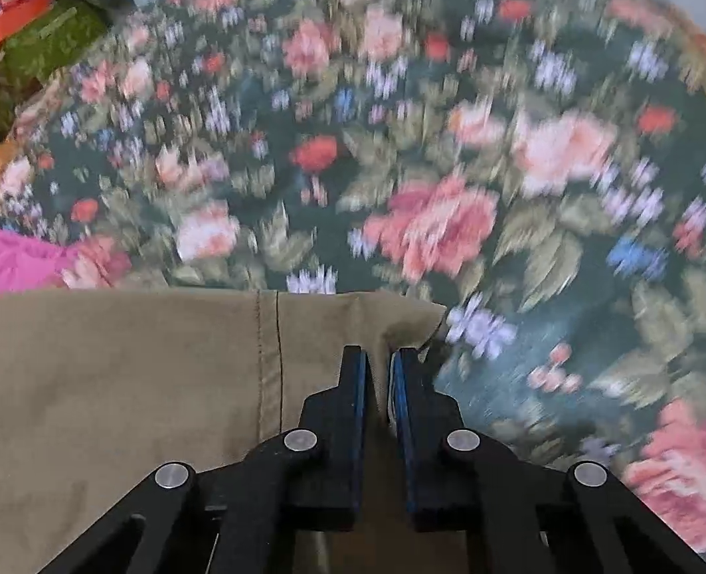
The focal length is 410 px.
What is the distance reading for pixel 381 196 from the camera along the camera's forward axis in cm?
22.4

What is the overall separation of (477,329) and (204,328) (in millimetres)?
112

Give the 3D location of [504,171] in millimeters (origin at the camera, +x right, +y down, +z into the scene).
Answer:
(81, -62, 204)

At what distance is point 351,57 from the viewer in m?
0.307

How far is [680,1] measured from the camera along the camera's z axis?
0.664 meters

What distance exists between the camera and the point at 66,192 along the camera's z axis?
13.26 inches

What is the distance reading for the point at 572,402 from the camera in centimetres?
13.7

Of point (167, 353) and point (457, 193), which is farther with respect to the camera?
point (457, 193)

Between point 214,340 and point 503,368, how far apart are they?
11.4cm

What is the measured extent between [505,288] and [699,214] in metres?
0.110

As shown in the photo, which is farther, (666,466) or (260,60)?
(260,60)

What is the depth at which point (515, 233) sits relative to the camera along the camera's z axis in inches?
7.27

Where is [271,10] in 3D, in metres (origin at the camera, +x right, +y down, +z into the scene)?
(-0.088, -0.281, 0.346)

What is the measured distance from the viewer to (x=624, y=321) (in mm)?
144

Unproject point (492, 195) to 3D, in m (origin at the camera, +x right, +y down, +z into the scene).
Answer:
(0.072, -0.047, 0.200)

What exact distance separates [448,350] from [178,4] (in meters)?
0.511

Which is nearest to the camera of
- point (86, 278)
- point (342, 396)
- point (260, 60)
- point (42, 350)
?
point (342, 396)

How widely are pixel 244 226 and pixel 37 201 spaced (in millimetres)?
300

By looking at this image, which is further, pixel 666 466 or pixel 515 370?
pixel 515 370

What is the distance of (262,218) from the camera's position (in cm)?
21.2

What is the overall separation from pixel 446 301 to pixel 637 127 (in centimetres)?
14.8

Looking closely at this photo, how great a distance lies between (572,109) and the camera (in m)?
0.199

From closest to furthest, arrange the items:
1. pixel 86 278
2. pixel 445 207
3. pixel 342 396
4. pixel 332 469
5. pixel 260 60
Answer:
pixel 332 469, pixel 342 396, pixel 86 278, pixel 445 207, pixel 260 60
